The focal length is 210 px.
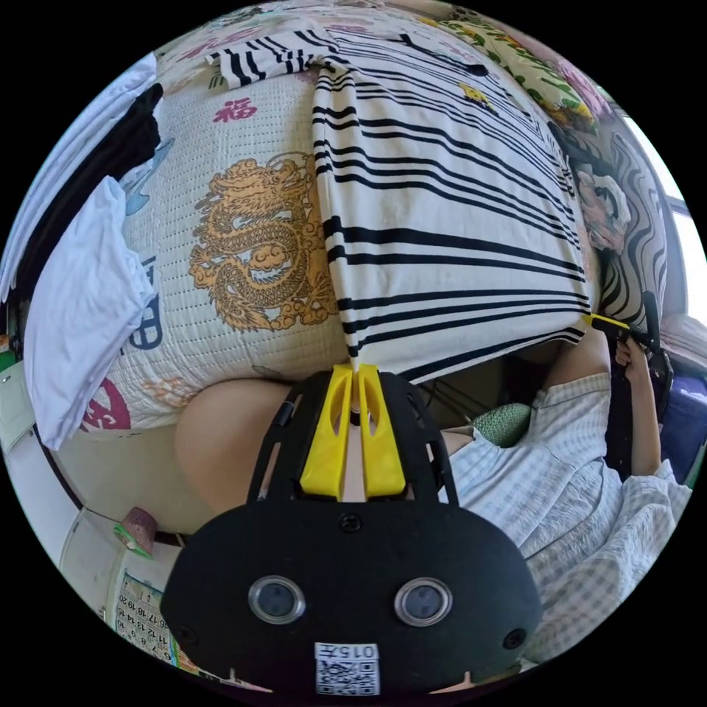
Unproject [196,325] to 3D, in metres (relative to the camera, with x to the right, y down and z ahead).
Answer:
(-0.146, -0.031, 0.154)

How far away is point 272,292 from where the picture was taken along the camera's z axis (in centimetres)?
16.8

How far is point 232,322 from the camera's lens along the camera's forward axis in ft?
0.544

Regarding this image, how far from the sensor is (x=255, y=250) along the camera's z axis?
0.154m

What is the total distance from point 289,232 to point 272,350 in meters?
0.110

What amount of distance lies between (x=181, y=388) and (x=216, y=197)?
196mm

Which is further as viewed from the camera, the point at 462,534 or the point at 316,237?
the point at 316,237

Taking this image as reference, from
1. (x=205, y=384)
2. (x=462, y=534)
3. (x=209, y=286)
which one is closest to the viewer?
(x=462, y=534)

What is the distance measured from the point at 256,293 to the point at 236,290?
19 millimetres

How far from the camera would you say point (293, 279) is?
17.0 centimetres

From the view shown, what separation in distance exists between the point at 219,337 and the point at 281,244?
0.101m

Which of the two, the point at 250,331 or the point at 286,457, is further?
the point at 250,331

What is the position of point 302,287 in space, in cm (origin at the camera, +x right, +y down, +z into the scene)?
(-4.8, -6.5, 17.4)

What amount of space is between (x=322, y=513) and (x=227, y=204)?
23.1cm

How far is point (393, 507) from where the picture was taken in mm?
49

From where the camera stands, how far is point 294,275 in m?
0.169

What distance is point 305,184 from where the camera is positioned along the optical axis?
14.8cm

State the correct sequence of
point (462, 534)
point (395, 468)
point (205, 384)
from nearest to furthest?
point (462, 534) < point (395, 468) < point (205, 384)

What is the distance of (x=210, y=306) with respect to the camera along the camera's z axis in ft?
0.506

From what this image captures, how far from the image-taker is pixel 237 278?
0.156 m

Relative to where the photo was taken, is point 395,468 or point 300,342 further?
point 300,342

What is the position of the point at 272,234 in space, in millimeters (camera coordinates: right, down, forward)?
(-74, -111, 154)
